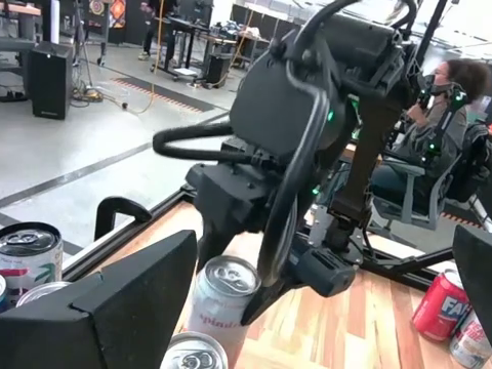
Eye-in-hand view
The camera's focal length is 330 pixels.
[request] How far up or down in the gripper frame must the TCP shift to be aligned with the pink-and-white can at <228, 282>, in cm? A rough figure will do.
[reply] down: 13
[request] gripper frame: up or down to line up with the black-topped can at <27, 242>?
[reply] down
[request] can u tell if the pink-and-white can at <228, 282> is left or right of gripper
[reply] left
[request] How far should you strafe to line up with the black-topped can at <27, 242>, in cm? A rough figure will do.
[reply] left: 27
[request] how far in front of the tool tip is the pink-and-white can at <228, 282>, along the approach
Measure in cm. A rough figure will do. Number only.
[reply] 16
